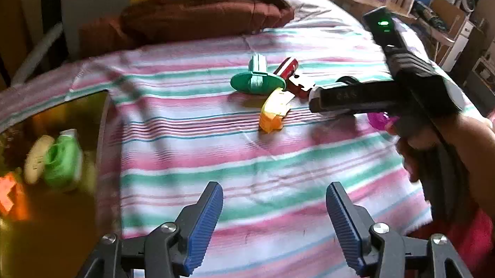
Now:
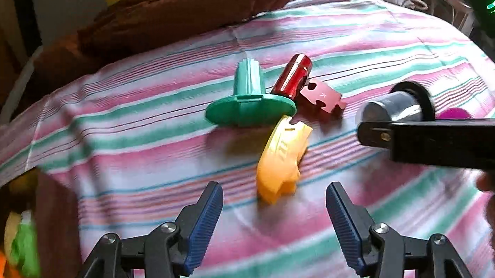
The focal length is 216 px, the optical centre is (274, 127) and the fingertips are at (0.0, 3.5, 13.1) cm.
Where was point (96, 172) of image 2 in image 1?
[145, 108]
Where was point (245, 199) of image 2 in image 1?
[251, 129]
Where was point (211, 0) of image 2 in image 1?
[233, 14]
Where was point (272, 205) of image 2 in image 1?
[267, 133]
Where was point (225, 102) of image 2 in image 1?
[243, 75]
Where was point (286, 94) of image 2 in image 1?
[280, 77]
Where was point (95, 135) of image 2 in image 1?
[144, 86]
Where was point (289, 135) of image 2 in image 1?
[281, 96]
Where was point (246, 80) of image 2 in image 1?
[258, 64]
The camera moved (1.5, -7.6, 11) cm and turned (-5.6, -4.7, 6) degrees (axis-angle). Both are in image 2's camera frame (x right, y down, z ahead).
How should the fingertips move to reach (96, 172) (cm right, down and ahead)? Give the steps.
Match in image 1: (145, 108)
Lens distortion: too large to triangulate
Estimated depth ≈ 14.7 cm
Right of the camera ≈ -16.5 cm
Down from the camera ≈ 4.2 cm
From the fingertips = (right, down, depth) − fingertips = (-16.5, 4.2, 14.7) − (0.0, 3.5, 13.1) = (-16.5, 0.7, 1.6) cm
Between the fingers? no
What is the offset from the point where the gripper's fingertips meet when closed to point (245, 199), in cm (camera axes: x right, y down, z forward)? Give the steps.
Match in image 1: (251, 129)
Lens distortion: small
Without the rotation = (251, 129) rotated by (5.6, 4.7, -6) degrees = (268, 109)
Disparity in y = 109 − 199 = -90 px
Pixels from centre = 109 − 127 = -18 px
Depth = (focal length × move down − pixels from centre × move ahead) / disparity = (216 × (-7.6) − (-18) × 11) / (-90) = (-1641.6 − (-198)) / (-90) = -1443.6 / (-90) = 16.0 cm
Right of the camera ≈ -2.2 cm
Down from the camera ≈ 5.6 cm
From the fingertips = (right, down, depth) − fingertips = (-2.2, 5.6, 16.0) − (0.0, 3.5, 13.1) = (-2.2, 2.1, 2.9) cm
Between the fingers? no
